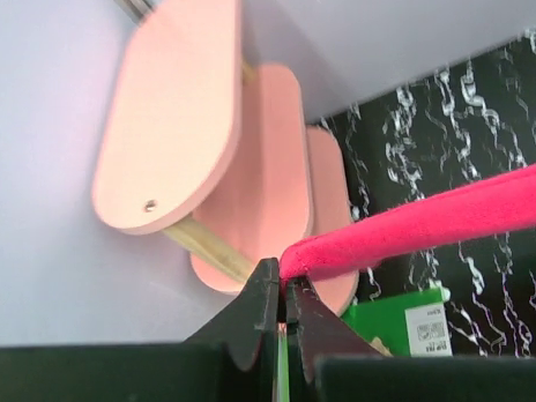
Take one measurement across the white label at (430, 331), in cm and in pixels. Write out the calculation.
Physical span ≈ 5.0 cm
Opposite edges: (408, 335), (447, 328)
Span in the image = √((447 - 408)² + (335 - 328)²) = 40 px
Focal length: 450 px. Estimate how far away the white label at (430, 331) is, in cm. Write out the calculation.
Depth = focal length · physical span / span in the image = 450 · 5.0 / 40 = 56.2 cm
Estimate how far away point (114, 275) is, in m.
0.470
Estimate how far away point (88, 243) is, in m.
0.451
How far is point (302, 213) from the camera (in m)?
0.546
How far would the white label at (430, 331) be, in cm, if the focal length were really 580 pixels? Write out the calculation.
Depth = focal length · physical span / span in the image = 580 · 5.0 / 40 = 72.5 cm
